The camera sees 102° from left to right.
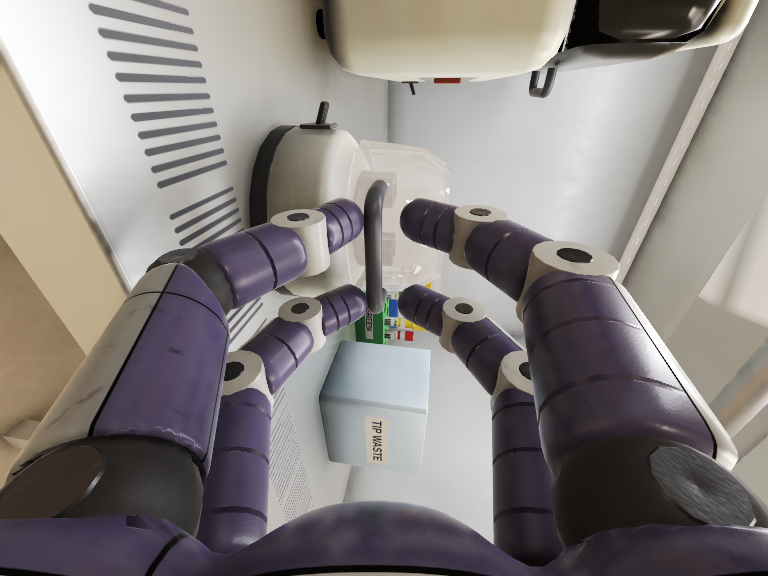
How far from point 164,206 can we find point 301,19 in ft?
0.725

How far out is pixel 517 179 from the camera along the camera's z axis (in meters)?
0.746

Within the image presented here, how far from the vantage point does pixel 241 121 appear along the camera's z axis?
0.192m

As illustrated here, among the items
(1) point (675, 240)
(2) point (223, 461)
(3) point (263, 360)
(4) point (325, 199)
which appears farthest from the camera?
(1) point (675, 240)

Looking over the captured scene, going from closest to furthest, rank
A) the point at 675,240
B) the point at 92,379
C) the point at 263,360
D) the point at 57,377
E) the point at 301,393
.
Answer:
the point at 92,379 < the point at 263,360 < the point at 301,393 < the point at 675,240 < the point at 57,377

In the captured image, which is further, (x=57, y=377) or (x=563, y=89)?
(x=57, y=377)

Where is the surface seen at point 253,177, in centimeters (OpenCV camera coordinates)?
(-8.6, -7.2, 20.4)

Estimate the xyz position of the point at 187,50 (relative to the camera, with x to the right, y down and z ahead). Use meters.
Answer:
(-0.092, -0.112, 0.147)

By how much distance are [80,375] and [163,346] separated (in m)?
0.015

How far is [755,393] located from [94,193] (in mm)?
284

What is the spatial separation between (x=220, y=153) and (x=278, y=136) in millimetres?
55

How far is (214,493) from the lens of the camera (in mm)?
99

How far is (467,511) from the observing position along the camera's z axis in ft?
1.888

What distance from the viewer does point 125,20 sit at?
0.117m

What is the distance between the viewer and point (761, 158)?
50.6 cm

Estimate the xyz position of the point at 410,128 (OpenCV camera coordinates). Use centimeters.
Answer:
(6.1, -37.0, 72.4)

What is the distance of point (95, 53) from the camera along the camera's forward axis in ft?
0.357

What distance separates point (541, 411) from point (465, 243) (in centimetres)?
9.0

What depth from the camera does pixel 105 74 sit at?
11.3cm

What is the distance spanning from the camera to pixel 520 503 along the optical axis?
99 mm

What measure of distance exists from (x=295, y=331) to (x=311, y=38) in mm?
272

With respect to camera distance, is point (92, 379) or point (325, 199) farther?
point (325, 199)

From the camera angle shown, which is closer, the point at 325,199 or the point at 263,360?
the point at 263,360
